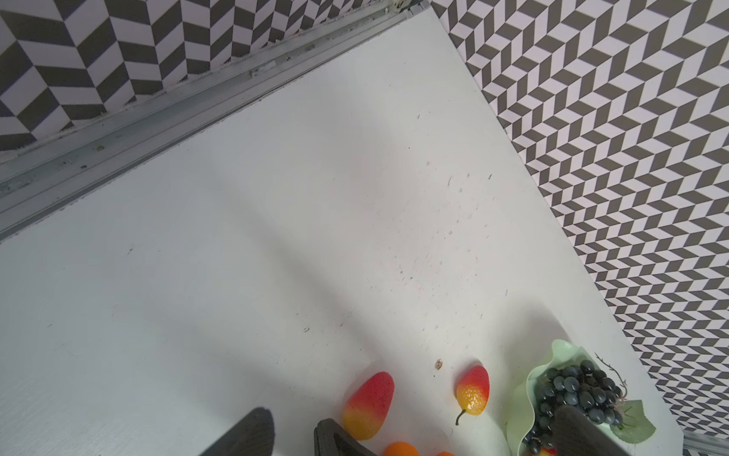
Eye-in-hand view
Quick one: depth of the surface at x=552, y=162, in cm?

48.1 centimetres.

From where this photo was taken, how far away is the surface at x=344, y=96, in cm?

36.1 centimetres.

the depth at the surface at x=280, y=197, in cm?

29.5 centimetres.

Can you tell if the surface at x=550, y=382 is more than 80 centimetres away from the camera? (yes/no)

No.

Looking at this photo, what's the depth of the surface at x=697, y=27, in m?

0.311 metres.

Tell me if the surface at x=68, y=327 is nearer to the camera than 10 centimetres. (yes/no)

No.

